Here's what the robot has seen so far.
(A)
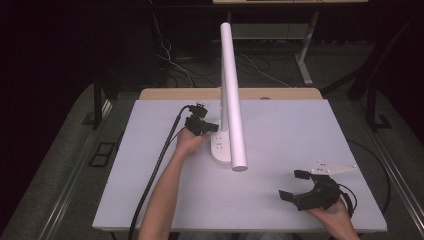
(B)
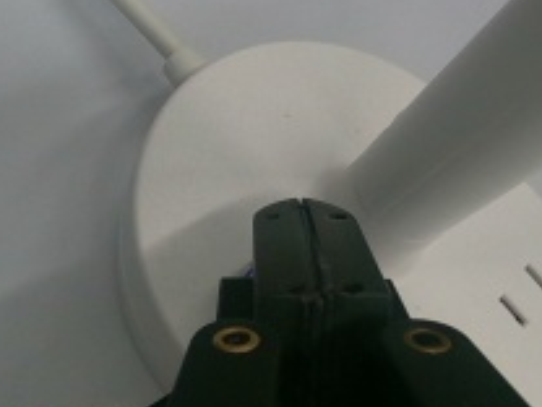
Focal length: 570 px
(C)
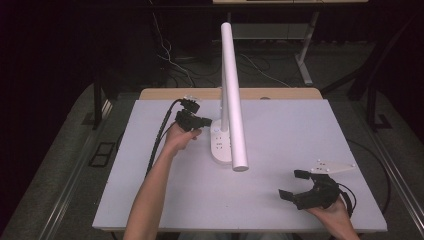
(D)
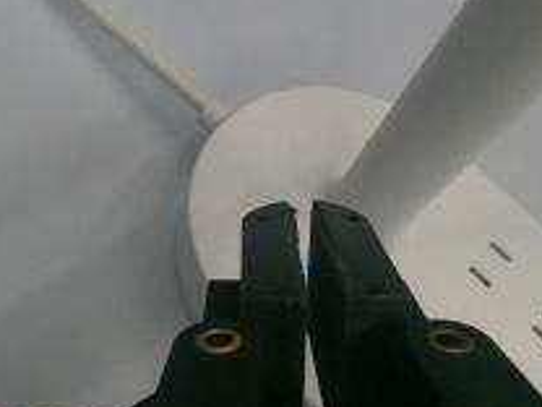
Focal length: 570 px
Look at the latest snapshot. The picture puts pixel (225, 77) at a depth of 0.221 metres.
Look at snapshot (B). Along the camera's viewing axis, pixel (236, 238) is 0.110 metres out.
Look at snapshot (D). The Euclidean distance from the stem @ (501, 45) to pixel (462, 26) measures 0.009 metres.
